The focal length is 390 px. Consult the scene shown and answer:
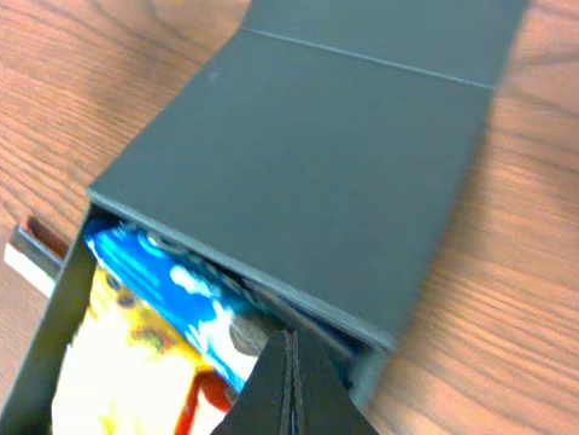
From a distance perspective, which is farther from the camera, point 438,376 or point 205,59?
point 205,59

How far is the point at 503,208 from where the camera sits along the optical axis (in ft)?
0.799

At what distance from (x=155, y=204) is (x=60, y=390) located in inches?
4.76

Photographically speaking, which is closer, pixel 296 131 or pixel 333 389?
pixel 333 389

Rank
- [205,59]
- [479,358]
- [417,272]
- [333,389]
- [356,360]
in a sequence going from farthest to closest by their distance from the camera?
1. [205,59]
2. [479,358]
3. [356,360]
4. [417,272]
5. [333,389]

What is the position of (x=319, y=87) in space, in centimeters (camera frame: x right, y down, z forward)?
(2.0, -9.0, 27.0)

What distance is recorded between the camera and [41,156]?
36.8cm

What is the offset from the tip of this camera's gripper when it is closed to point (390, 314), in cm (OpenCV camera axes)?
(4.8, 1.1, 8.8)

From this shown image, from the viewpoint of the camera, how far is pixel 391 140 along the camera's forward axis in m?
0.238

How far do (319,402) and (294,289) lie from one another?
13.2cm

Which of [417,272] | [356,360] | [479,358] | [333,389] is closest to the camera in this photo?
[333,389]

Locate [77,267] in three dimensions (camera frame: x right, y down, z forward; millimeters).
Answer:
(-134, 32, 245)

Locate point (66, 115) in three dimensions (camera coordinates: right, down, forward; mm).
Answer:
(-210, -96, 365)

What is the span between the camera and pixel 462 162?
22.5 cm

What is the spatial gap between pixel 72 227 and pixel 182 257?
0.173 m

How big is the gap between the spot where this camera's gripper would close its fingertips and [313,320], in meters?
0.135

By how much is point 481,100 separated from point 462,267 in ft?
0.352

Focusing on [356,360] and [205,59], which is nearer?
[356,360]

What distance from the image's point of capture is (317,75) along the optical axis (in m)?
0.277

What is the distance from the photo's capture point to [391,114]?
0.821ft

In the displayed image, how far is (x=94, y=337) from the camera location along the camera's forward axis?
0.728ft

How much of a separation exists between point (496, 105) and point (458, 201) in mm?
67

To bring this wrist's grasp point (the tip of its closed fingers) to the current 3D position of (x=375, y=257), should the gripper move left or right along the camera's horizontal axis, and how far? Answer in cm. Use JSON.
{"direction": "right", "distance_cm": 4.4}

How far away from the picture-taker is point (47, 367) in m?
0.251

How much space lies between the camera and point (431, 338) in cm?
24.6

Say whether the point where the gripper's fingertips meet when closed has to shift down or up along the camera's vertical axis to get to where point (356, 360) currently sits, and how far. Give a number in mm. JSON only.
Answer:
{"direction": "down", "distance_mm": 43}

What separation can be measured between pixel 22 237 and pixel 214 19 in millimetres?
252
